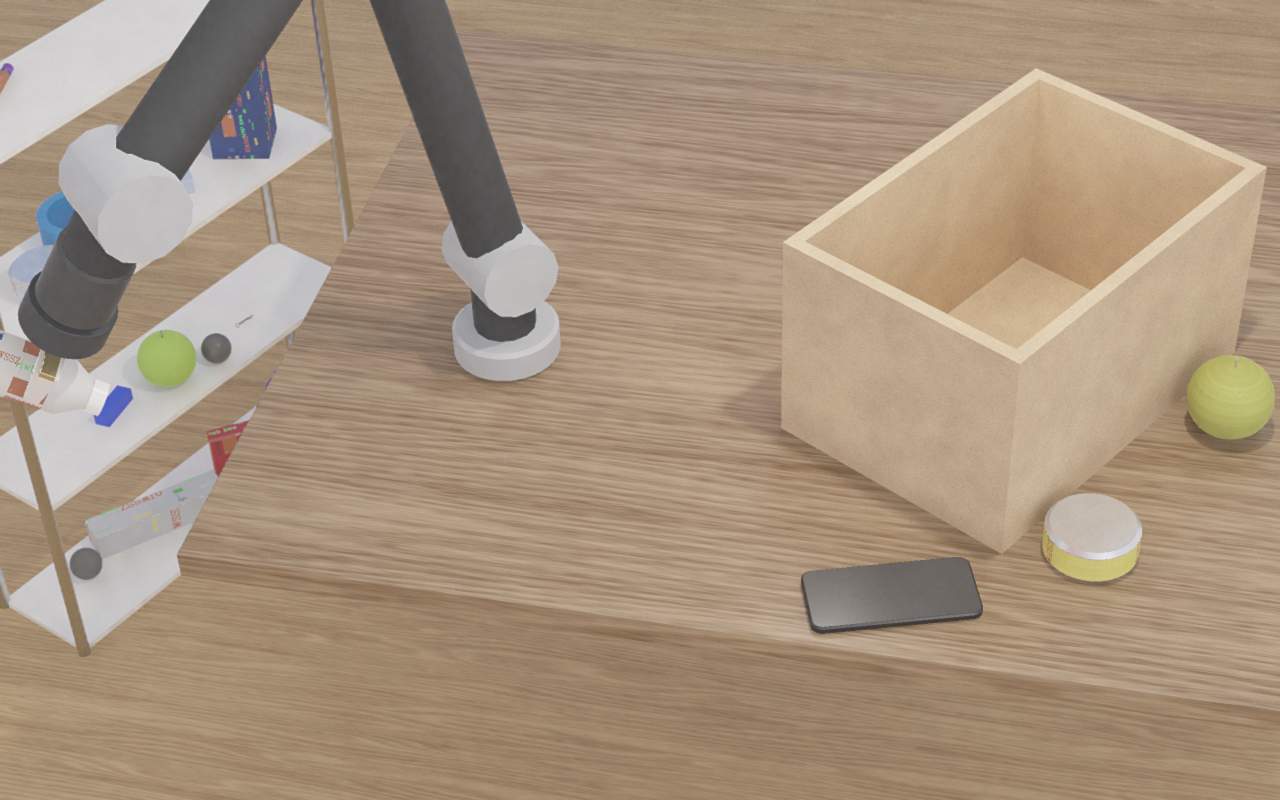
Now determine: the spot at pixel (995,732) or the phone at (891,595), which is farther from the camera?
The spot at pixel (995,732).

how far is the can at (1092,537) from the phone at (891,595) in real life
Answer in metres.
0.18 m.

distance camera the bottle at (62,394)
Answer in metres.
2.01 m.

